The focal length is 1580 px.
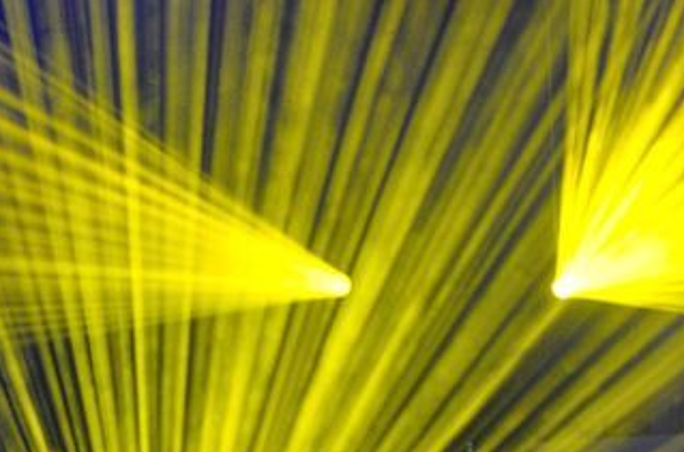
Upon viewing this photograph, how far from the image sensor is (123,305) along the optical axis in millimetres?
7994

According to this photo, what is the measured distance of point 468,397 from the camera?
7839 mm

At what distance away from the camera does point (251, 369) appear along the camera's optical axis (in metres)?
7.91

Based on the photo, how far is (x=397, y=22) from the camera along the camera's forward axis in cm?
807

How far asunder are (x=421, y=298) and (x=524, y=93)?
1.18m

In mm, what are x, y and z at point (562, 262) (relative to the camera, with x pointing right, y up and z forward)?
(1096, -182, 7919)

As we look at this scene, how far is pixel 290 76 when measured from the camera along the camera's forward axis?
8.13 metres

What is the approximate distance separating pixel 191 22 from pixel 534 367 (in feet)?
8.13

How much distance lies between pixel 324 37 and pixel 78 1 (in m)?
1.28

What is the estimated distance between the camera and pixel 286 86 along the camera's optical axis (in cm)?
812

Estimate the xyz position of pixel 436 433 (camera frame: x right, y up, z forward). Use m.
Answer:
(0.46, -1.02, 7.79)

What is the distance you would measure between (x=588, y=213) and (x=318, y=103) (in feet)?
4.85

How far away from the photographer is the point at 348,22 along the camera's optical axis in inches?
317

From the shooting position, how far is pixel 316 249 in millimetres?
8004

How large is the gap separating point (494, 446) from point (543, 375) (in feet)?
1.44

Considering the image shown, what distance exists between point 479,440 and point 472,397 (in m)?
0.21

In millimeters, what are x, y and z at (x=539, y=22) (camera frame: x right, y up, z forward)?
(997, 1032, 8074)

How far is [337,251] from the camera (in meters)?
8.01
